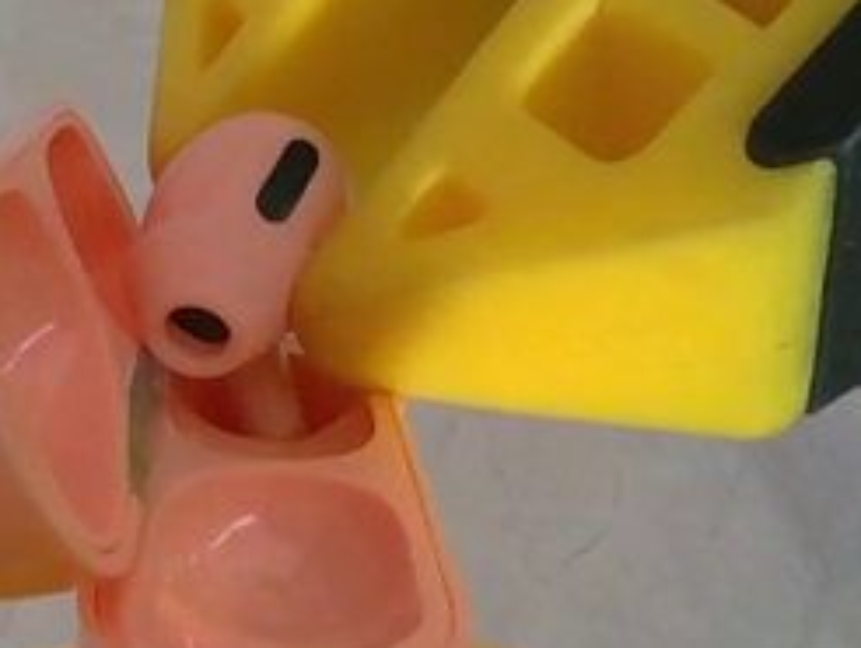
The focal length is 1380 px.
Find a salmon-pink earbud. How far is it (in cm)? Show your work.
Location: (250, 197)
Edge pixels: (167, 366), (288, 117)
Span in the image = √((288 − 167)² + (366 − 117)²) = 277 px
Physical span ≈ 2.1 cm
Distance from the camera = focal length × physical span / span in the image = 1380 × 2.1 / 277 = 10.5 cm
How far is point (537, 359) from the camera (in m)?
0.099
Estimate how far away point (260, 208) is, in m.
0.100
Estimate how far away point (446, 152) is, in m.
0.096
